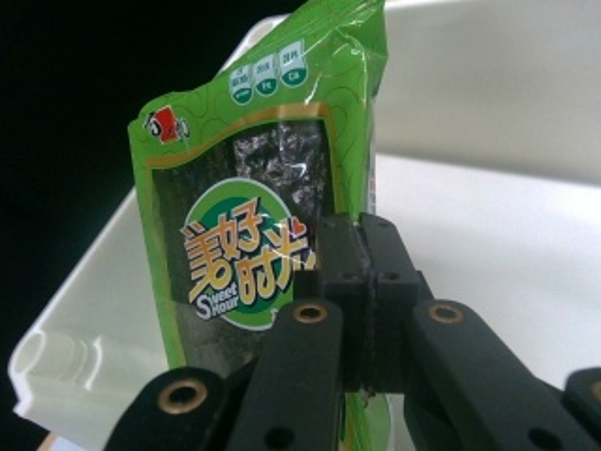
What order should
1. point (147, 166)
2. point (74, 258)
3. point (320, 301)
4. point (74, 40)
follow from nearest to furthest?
point (320, 301), point (147, 166), point (74, 40), point (74, 258)

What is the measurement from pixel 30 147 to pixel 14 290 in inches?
11.68

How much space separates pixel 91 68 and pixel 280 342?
3.201 feet

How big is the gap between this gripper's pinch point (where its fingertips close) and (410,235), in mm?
83

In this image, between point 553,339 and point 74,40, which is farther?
point 74,40

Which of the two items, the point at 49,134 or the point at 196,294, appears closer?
the point at 196,294

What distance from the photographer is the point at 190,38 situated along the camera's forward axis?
38.33 inches

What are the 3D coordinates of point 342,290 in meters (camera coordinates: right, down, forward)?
(0.008, 0.013, 0.079)

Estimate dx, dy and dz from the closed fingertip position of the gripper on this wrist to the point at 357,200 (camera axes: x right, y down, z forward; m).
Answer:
(0.002, -0.014, 0.004)

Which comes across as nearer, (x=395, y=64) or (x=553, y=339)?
(x=553, y=339)

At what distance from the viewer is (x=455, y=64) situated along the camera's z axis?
0.500 ft

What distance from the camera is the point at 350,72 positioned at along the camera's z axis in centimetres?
10.8

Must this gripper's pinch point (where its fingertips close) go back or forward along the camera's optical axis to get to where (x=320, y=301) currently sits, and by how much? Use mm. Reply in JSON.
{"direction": "back", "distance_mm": 37}

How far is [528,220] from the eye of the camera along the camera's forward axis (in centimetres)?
16.0

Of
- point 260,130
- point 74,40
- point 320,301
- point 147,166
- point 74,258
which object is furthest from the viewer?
point 74,258

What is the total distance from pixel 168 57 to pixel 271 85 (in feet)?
3.117

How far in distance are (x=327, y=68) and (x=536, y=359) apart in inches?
4.63

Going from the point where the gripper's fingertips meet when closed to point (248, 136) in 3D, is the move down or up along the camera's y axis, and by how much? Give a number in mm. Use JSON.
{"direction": "up", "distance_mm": 34}

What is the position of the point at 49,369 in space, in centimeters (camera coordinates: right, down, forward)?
(-9.6, 5.6, 16.1)

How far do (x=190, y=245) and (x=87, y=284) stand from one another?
2.51 inches

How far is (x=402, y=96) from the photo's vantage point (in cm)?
18.4

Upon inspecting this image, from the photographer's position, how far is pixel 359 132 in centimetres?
11.1

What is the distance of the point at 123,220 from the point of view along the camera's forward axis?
180mm

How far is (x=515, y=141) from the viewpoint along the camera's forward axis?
0.163 metres

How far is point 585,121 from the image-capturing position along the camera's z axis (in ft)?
0.450

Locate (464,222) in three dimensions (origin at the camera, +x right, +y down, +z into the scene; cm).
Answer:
(7.2, -0.1, 17.5)

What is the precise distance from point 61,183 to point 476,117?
92.1cm
